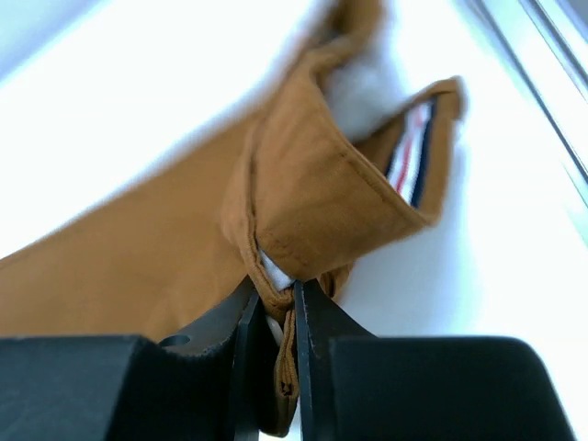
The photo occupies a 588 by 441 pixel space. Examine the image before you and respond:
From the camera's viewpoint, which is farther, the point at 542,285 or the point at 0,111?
the point at 0,111

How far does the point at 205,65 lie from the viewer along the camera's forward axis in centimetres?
38.0

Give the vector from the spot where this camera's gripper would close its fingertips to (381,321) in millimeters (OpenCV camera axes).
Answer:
(64, 48, 98)

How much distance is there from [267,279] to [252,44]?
12.37 inches

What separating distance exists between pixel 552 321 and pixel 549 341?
0.01 m

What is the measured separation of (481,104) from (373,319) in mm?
168

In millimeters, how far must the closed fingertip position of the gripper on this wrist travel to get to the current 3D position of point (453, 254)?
140

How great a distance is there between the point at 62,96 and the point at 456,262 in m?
0.53

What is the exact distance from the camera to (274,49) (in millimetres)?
343

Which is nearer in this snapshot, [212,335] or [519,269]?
[212,335]

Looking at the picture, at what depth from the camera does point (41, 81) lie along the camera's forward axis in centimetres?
52.4

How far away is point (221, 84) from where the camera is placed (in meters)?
0.36

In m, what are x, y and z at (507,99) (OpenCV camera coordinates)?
(0.144, -0.084, 0.245)

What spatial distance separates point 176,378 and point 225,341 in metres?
0.03

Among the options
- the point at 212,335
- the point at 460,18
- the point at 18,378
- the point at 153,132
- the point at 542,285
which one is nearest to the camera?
the point at 18,378

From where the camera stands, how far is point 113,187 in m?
0.40

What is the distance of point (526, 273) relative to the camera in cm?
21.8

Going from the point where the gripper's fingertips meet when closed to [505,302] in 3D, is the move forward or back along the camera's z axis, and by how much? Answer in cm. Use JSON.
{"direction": "forward", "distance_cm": 7.0}

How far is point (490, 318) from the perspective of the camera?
221mm

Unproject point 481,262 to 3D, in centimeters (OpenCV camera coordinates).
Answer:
(11.8, 2.5, 23.0)

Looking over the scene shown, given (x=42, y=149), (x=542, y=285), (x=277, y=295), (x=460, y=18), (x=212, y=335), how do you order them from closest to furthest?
(x=212, y=335) → (x=277, y=295) → (x=542, y=285) → (x=460, y=18) → (x=42, y=149)

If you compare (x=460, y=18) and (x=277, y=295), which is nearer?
(x=277, y=295)

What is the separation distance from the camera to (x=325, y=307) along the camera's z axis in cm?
9.5

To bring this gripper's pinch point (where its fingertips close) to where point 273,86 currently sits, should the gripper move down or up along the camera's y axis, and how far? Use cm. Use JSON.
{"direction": "up", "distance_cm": 14.5}

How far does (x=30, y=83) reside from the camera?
1.764ft

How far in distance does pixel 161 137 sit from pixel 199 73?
78 mm

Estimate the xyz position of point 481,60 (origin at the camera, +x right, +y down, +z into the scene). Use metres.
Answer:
(0.134, -0.117, 0.258)
